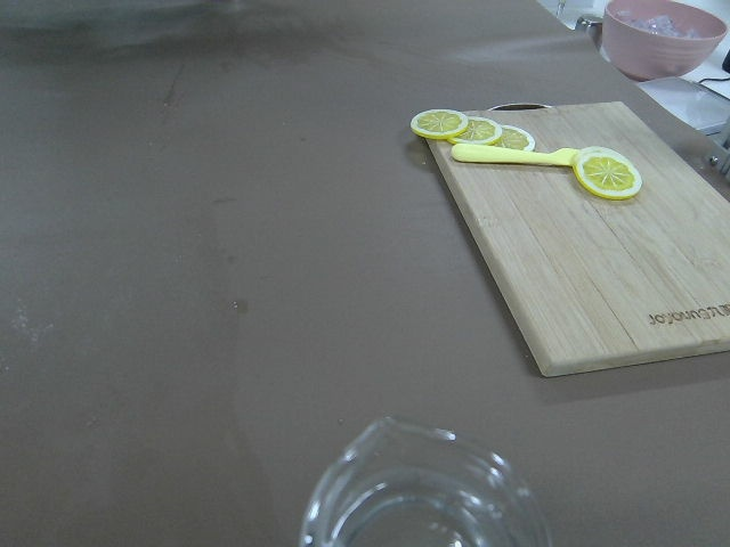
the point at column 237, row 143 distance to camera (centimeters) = 54.3
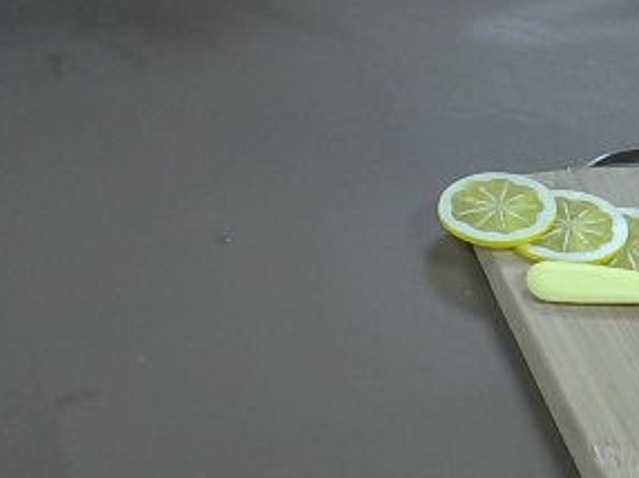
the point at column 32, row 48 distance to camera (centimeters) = 67.7
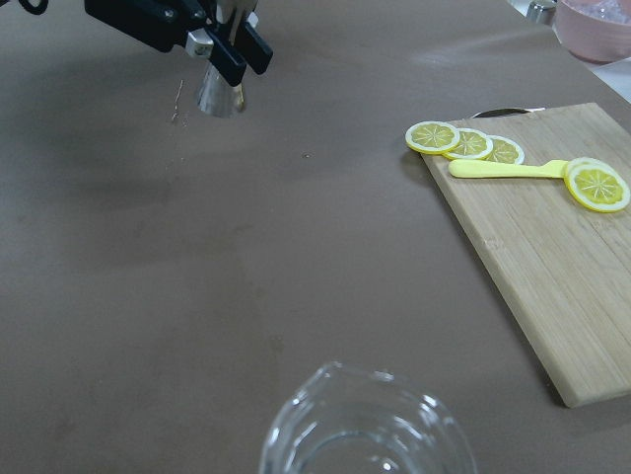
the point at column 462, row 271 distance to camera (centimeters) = 40.9
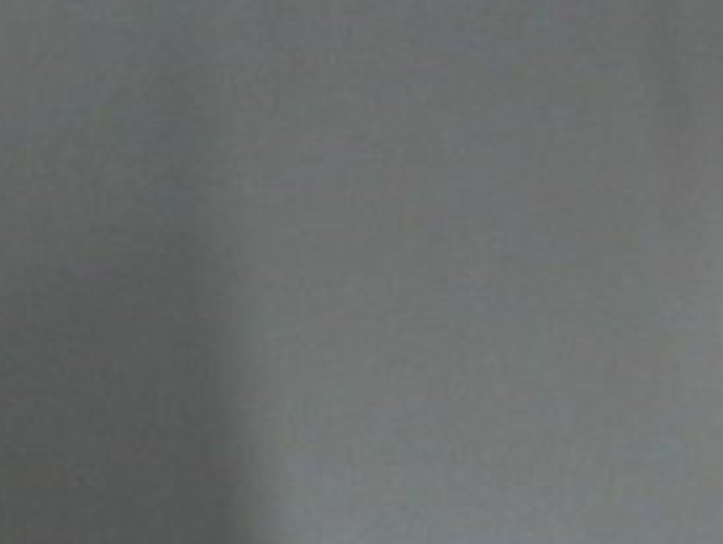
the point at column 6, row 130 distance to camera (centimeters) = 33.4
